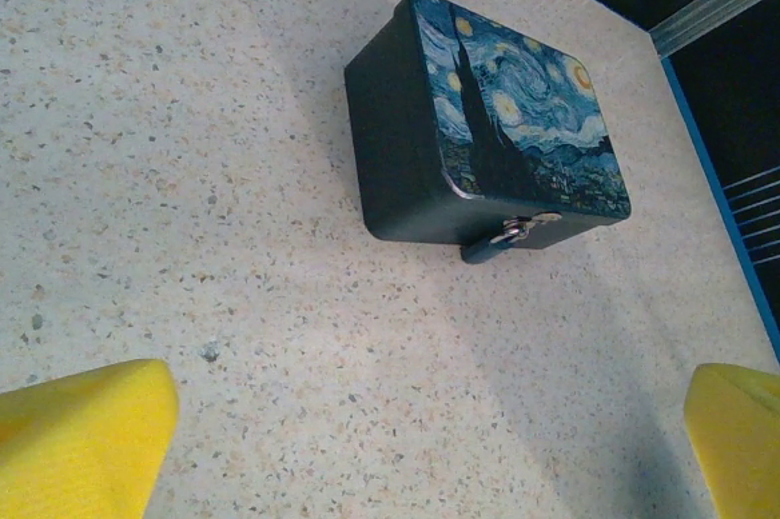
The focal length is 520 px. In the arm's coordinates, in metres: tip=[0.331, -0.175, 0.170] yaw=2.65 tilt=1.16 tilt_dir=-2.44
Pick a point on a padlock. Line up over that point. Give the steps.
Padlock: at (510, 236)
Where the gripper would land: (170, 450)
Gap right in the picture ≈ 0.161 m
Gap up in the picture ≈ 0.129 m
Picture right, in the arm's axes = (cos(yaw), sin(yaw)) = (cos(2.65), sin(2.65)) = (-0.882, 0.472)
Picture up, in the arm's axes = (-sin(yaw), cos(yaw)) = (-0.472, -0.882)
Move = gap right × picture right + gap up × picture up = 0.161 × (-0.882, 0.472) + 0.129 × (-0.472, -0.882) = (-0.203, -0.038) m
New position = tip + move = (0.331, -0.175) + (-0.203, -0.038) = (0.128, -0.213) m
Distance to move = √((-0.203)² + (-0.038)²) = 0.207 m
Lined up before moving (within 0.02 m)? 0.207 ≥ 0.02, so no
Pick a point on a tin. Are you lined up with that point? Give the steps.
Tin: at (488, 126)
Where the gripper would land: (170, 450)
Gap right in the picture ≈ 0.105 m
Gap up in the picture ≈ 0.163 m
Picture right, in the arm's axes = (cos(yaw), sin(yaw)) = (cos(2.65), sin(2.65)) = (-0.882, 0.472)
Picture up, in the arm's axes = (-sin(yaw), cos(yaw)) = (-0.472, -0.882)
Move = gap right × picture right + gap up × picture up = 0.105 × (-0.882, 0.472) + 0.163 × (-0.472, -0.882) = (-0.170, -0.094) m
New position = tip + move = (0.331, -0.175) + (-0.170, -0.094) = (0.161, -0.269) m
Distance to move = √((-0.170)² + (-0.094)²) = 0.194 m
Lined up (within 0.02 m)? 0.194 ≥ 0.02, so no
